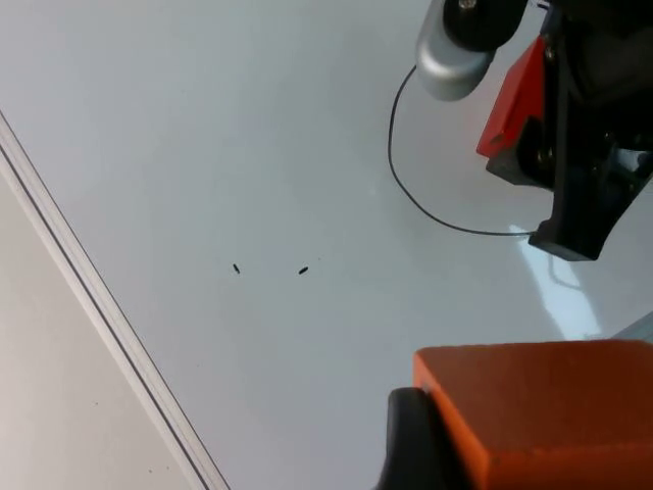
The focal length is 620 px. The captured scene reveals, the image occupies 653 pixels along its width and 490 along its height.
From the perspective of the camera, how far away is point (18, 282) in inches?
14.20

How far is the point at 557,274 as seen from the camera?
0.35 metres

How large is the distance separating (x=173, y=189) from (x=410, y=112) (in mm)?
141

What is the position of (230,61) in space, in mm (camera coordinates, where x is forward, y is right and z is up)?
(358, -57, 111)

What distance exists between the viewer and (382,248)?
351 millimetres

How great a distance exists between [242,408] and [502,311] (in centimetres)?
15.5

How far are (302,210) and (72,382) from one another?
16.3 cm

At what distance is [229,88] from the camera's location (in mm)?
358

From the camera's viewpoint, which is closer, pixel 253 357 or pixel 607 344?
pixel 607 344

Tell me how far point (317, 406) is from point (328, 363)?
0.080ft

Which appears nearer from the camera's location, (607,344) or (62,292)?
(607,344)

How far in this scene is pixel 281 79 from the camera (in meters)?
0.36

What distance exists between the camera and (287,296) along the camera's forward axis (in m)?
0.35

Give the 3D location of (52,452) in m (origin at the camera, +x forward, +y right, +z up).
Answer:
(0.356, -0.156, -0.111)

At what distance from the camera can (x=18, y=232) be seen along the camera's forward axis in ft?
1.19

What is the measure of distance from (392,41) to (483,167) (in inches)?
3.47

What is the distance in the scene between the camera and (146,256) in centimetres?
35.5

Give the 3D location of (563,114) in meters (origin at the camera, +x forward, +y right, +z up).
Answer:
(0.246, 0.091, 0.055)

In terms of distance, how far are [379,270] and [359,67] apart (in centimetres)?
11.5

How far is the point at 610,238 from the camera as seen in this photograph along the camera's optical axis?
35.0cm

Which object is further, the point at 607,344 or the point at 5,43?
the point at 5,43
